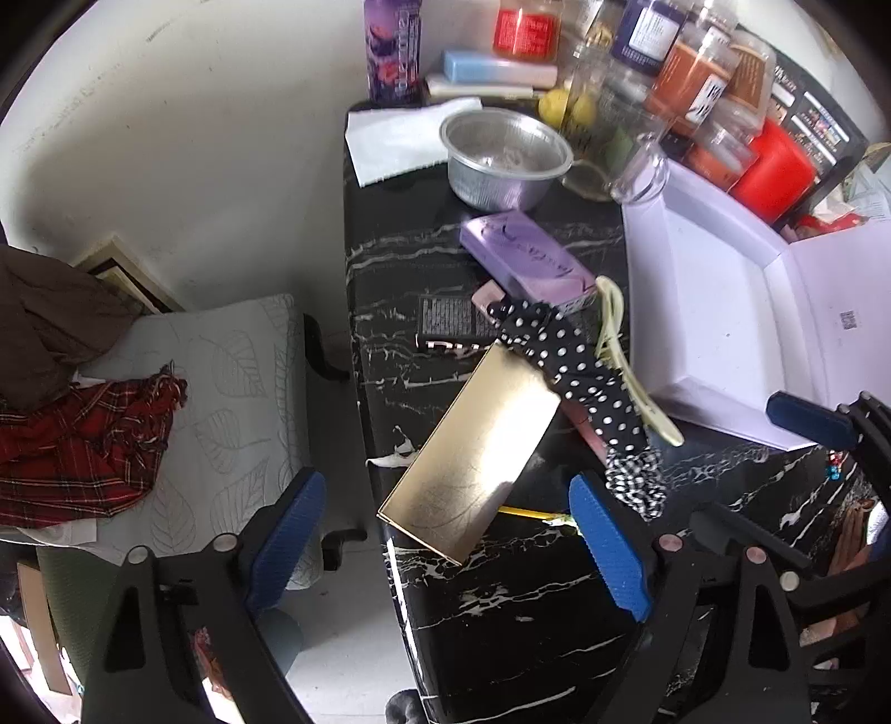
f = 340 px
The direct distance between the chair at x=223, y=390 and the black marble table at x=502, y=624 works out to 50.4 cm.
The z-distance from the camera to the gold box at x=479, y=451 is 15.0 cm.
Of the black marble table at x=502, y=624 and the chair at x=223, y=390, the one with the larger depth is the chair.
